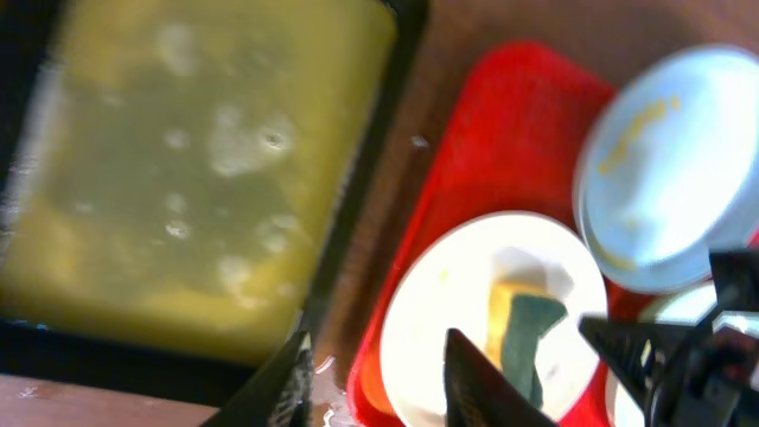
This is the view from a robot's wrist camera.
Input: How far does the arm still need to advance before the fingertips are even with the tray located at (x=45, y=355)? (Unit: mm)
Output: 87 millimetres
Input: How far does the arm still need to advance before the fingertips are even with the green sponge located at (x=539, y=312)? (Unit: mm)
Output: 157 millimetres
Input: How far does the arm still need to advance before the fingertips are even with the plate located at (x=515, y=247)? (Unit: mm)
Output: 185 millimetres
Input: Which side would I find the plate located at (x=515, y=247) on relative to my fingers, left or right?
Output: Right
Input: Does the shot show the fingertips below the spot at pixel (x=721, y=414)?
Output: No
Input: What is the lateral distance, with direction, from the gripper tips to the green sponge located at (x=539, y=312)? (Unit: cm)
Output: Right: 11.9 centimetres
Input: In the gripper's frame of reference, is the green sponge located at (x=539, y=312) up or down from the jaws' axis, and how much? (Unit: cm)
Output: Down: 12.2 centimetres
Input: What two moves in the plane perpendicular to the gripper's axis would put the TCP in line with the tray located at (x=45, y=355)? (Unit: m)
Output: Left: 0.189 metres; down: 0.094 metres
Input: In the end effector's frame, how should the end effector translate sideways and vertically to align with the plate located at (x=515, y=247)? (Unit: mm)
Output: Right: 103 millimetres; down: 81 millimetres
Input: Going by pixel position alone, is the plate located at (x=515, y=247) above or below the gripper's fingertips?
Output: Above
